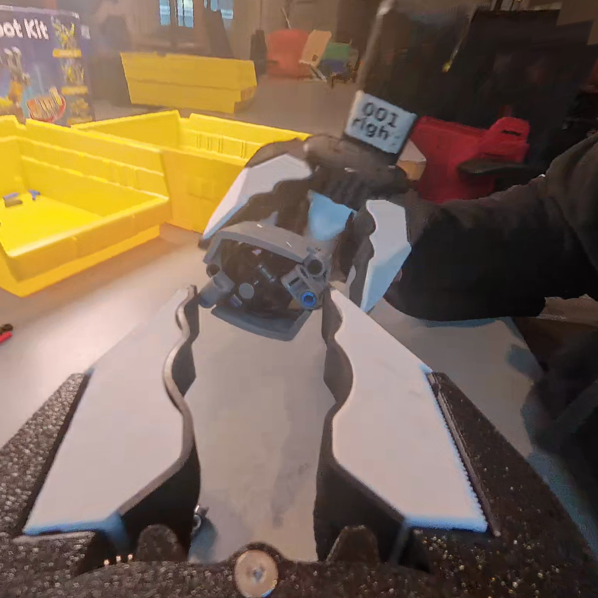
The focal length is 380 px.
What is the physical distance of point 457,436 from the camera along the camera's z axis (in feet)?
0.257

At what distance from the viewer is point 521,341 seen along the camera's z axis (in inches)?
14.81

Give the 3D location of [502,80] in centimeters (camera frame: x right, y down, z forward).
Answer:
(58.5, -62.7, 124.2)

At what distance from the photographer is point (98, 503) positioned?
0.059m

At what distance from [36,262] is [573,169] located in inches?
19.22

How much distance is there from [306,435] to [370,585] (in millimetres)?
212

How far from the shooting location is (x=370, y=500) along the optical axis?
0.213ft

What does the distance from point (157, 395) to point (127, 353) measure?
0.020m

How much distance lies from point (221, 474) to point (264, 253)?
0.151 metres

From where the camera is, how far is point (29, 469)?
6.3 centimetres

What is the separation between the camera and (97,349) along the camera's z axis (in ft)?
0.986

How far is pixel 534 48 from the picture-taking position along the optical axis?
119.0 cm

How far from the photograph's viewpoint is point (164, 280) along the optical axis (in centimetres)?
40.6

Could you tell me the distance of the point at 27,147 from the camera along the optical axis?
53.5 centimetres

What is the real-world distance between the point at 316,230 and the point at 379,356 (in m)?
0.162

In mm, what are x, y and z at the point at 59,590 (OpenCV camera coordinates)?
(-32, 39, 46)

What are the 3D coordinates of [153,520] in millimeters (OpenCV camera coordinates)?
(-25, 38, 61)
